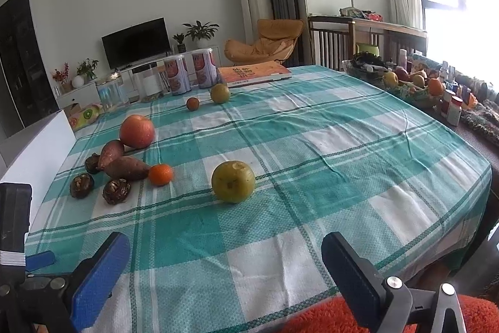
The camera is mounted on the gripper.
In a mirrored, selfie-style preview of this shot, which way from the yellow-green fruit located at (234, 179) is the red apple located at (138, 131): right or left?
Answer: Right
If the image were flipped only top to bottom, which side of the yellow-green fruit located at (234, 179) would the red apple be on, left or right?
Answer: Left
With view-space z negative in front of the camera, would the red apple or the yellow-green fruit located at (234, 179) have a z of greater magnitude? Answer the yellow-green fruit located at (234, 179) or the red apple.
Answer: The red apple
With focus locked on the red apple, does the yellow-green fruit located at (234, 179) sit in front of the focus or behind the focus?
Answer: In front of the focus
